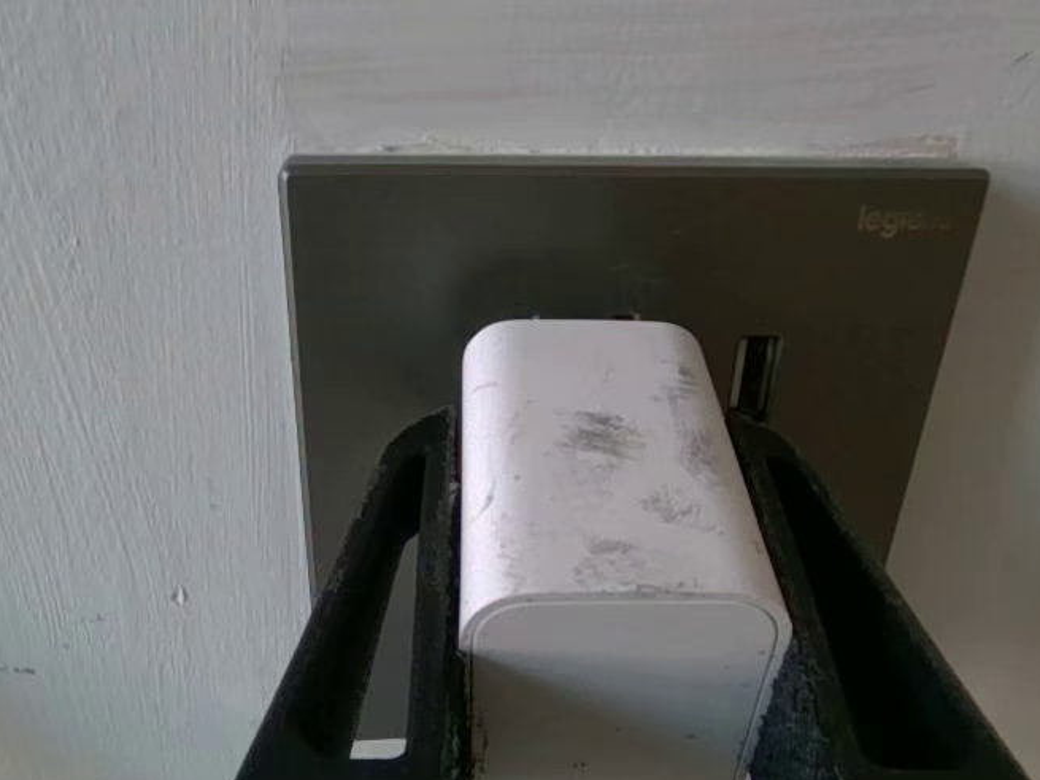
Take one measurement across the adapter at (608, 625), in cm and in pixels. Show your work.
Real size ≈ 2.9 cm
Opposite edges: (459, 625), (791, 625)
Size in the image = 791 - 459 = 332 px
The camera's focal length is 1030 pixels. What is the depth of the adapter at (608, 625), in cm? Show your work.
Distance from the camera = focal length × real size / size in the image = 1030 × 2.9 / 332 = 9.0 cm
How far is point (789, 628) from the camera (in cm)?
9.0
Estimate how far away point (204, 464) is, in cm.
14.3
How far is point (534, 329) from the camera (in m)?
0.116
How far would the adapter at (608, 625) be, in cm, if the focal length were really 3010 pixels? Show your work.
Distance from the camera = focal length × real size / size in the image = 3010 × 2.9 / 332 = 26.3 cm
